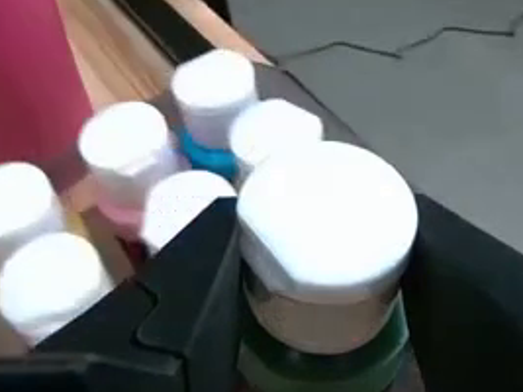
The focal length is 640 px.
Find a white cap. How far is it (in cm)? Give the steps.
Position in the image: (212, 81)
Edge pixels: (181, 114), (255, 84)
Span in pixels = √((255 - 181)² + (114 - 84)²) = 80 px
True span ≈ 2.6 cm
Distance from the camera = focal length · true span / span in pixels = 640 · 2.6 / 80 = 20.8 cm
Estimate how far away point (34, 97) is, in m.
0.278
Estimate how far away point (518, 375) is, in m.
0.063
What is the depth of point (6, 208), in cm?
18.2
